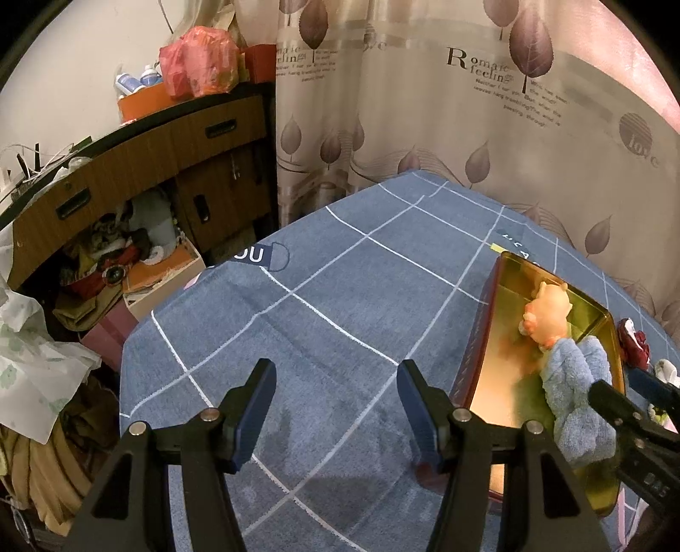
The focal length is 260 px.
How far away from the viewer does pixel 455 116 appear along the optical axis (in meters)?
0.37

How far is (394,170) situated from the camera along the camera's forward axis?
53.7cm

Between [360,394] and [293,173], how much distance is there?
56.3 cm

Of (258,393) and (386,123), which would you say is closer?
(258,393)

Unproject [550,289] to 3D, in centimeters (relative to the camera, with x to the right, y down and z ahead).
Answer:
(22.4, -0.3, 20.4)

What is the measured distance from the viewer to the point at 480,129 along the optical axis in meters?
0.35

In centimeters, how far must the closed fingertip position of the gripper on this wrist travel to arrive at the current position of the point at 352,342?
8.2

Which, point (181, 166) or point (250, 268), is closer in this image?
point (250, 268)

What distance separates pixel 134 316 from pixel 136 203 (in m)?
0.37

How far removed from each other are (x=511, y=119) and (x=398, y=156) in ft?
0.87

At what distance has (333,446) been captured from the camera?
0.15 m

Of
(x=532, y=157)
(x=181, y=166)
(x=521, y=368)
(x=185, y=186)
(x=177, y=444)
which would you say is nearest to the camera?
(x=177, y=444)

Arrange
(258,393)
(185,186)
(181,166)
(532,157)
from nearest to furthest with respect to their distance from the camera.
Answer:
(258,393)
(532,157)
(181,166)
(185,186)

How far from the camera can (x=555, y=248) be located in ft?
1.07

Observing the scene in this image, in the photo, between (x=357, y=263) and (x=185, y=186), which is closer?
(x=357, y=263)

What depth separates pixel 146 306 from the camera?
24.04 inches

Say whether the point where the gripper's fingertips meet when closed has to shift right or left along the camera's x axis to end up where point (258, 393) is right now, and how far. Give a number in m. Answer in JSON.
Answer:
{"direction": "left", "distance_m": 0.028}

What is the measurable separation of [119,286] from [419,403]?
0.84 m

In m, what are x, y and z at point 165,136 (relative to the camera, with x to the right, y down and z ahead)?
(-0.392, -0.361, 0.430)

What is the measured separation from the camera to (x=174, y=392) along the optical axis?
0.549 feet

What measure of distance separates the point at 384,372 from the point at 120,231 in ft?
2.92

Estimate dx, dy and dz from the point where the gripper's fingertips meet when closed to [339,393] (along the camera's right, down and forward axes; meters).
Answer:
(0.003, 0.038, 0.048)

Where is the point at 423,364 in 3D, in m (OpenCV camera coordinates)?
(0.071, 0.058, 0.196)

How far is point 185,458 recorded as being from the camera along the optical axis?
0.170 feet

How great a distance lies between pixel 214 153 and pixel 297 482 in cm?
71.3

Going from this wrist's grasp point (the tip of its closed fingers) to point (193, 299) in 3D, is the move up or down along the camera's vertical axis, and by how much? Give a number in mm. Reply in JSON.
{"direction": "up", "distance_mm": 28}

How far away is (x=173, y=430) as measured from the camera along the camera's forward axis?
6.7 cm
